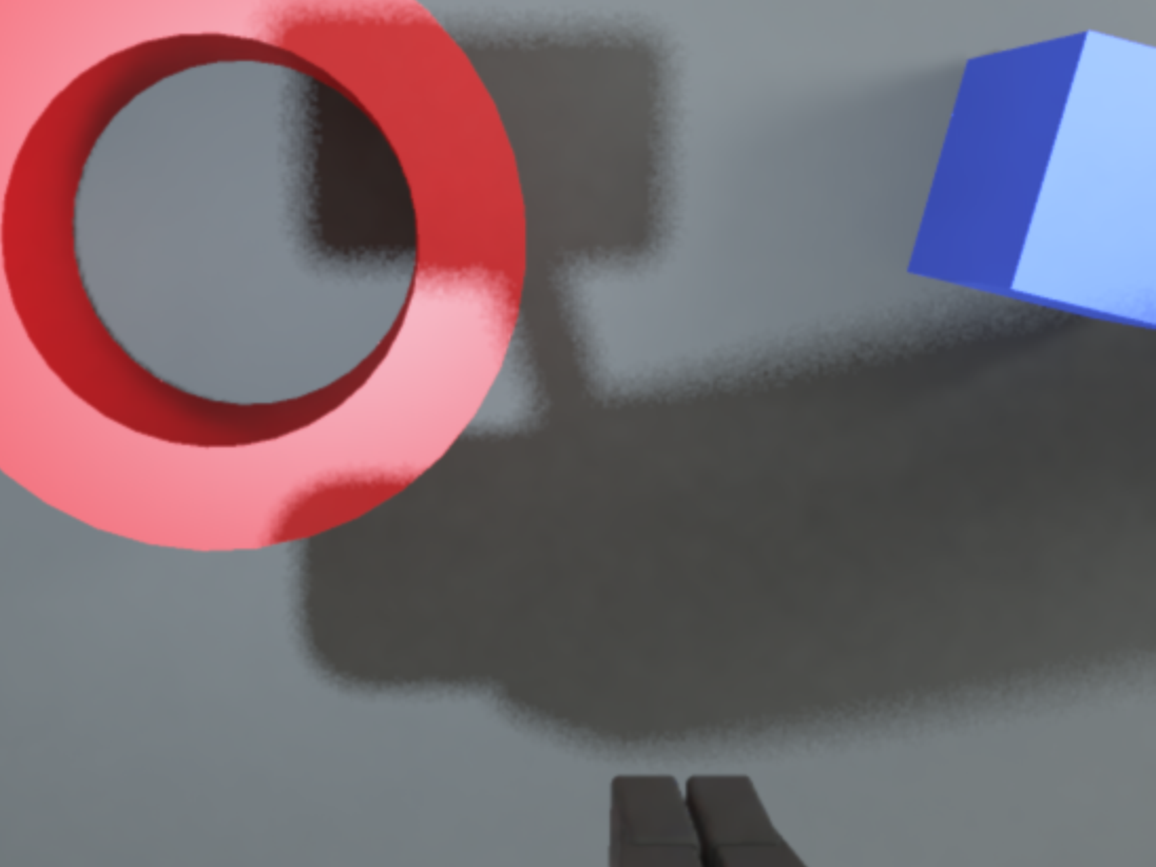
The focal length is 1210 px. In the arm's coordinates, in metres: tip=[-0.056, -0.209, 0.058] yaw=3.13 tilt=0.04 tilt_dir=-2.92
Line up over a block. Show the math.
Block: at (1051, 180)
Where the gripper would land: (553, 531)
Gap right in the image ≈ 0.088 m
Gap up in the image ≈ 0.081 m
Image right, in the arm's axes = (cos(yaw), sin(yaw)) = (cos(3.13), sin(3.13)) = (-1.000, 0.012)
Image up, in the arm's axes = (-sin(yaw), cos(yaw)) = (-0.012, -1.000)
Move = gap right · image right + gap up · image up = 0.088 · (-1.000, 0.012) + 0.081 · (-0.012, -1.000) = (-0.089, -0.080) m
Target = tip + move = (-0.056, -0.209) + (-0.089, -0.080) = (-0.145, -0.289) m
Length of the move = √((-0.089)² + (-0.080)²) = 0.120 m
Lined up before moving (within 0.02 m)? 0.120 ≥ 0.02, so no
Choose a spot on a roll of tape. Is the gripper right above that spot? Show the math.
Roll of tape: at (32, 304)
Where the gripper would land: (553, 531)
Gap right in the image ≈ -0.106 m
Gap up in the image ≈ 0.056 m
Image right, in the arm's axes = (cos(yaw), sin(yaw)) = (cos(3.13), sin(3.13)) = (-1.000, 0.012)
Image up, in the arm's axes = (-sin(yaw), cos(yaw)) = (-0.012, -1.000)
Move = gap right · image right + gap up · image up = -0.106 · (-1.000, 0.012) + 0.056 · (-0.012, -1.000) = (0.105, -0.057) m
Target = tip + move = (-0.056, -0.209) + (0.105, -0.057) = (0.049, -0.266) m
Length of the move = √(0.105² + (-0.057)²) = 0.119 m
Lined up (within 0.02 m)? 0.119 ≥ 0.02, so no
